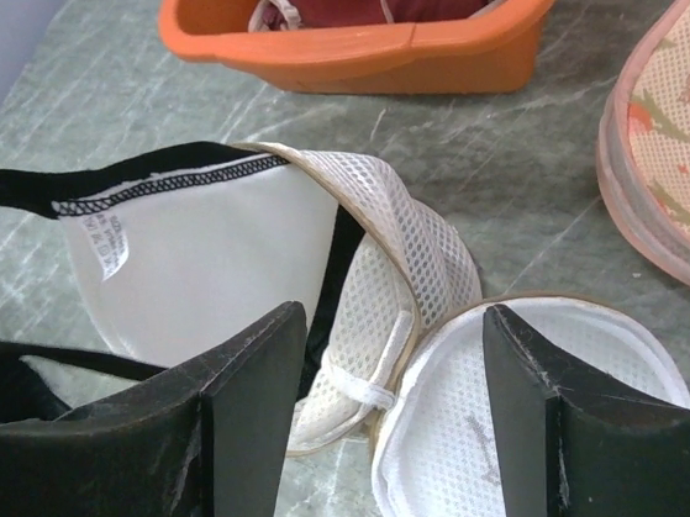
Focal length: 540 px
Of the two, the spot at pixel x=178, y=391 and the spot at pixel x=385, y=193, the one nearest the camera is the spot at pixel x=178, y=391.
The distance between the lens and the spot at pixel x=264, y=28 is 39.1cm.
Between the spot at pixel x=282, y=358 and the spot at pixel x=245, y=392, the lens is nearest to the spot at pixel x=245, y=392.
Of the spot at pixel x=54, y=252 and the spot at pixel x=647, y=288, the more distant from the viewpoint is the spot at pixel x=54, y=252.
